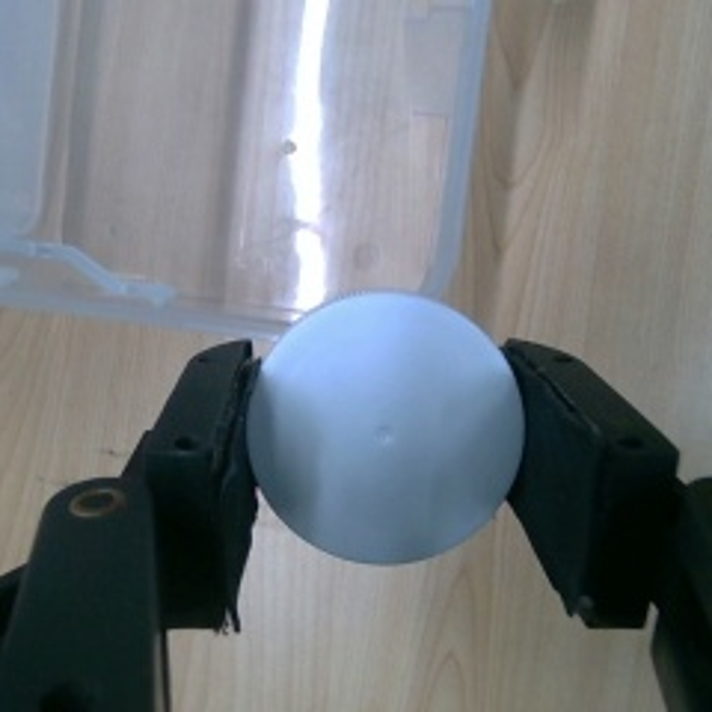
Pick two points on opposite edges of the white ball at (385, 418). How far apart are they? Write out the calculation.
Physical size ≈ 3.9 cm
Opposite edges: (385, 292), (385, 565)
Size in pixels = 565 − 292 = 273 px
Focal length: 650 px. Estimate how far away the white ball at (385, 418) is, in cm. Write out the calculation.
Distance from the camera = focal length × physical size ÷ size in pixels = 650 × 3.9 ÷ 273 = 9.3 cm
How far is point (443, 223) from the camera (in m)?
0.280
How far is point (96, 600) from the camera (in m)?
0.056
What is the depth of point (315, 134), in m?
0.286
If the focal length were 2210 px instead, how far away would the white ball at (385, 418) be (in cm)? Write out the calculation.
Distance from the camera = focal length × physical size ÷ size in pixels = 2210 × 3.9 ÷ 273 = 31.6 cm
